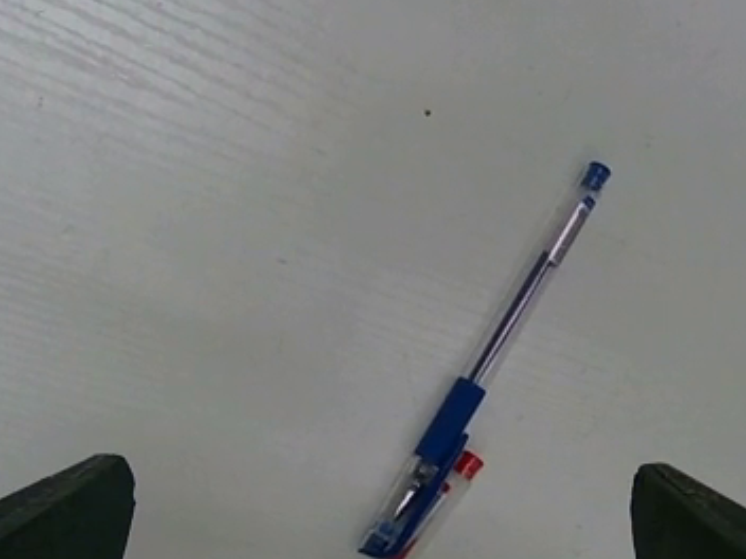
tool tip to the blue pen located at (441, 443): 11.7 cm
